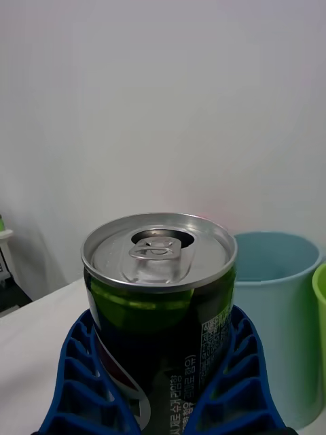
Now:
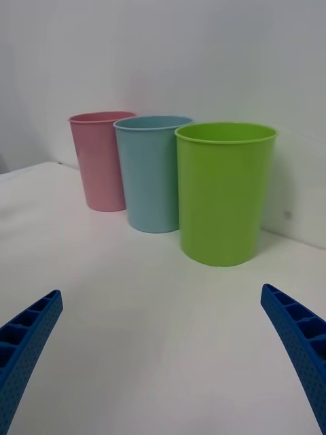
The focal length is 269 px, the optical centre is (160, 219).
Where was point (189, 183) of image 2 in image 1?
out of view
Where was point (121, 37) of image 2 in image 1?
[183, 142]
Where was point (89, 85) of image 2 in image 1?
[145, 195]
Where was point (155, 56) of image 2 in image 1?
[234, 159]
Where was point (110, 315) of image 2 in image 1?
out of view
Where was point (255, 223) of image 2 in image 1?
out of view
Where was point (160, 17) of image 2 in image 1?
[238, 113]
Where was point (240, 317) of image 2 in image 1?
out of view
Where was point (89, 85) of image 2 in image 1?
[146, 195]
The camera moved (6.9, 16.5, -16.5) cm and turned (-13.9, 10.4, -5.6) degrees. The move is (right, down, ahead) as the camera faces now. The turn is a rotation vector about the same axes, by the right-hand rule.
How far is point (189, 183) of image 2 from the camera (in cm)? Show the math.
Match in image 1: out of view, so can't triangulate
Estimated depth ~ 42.7 cm
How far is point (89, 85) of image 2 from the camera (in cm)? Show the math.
Match in image 1: (145, 195)
Lens distortion: small
Corrected for the turn = (145, 195) rotated by (13.9, -10.4, 5.6) degrees = (99, 121)
Shift in y = 121 - 85 = 36 px
Pixels from centre = 121 - 219 = -98 px
Depth = (focal length * move down - pixels from centre * move ahead) / shift = (269 * 16.5 - (-98) * (-16.5)) / 36 = (4438.5 - 1617) / 36 = 2821.5 / 36 = 78.4 cm
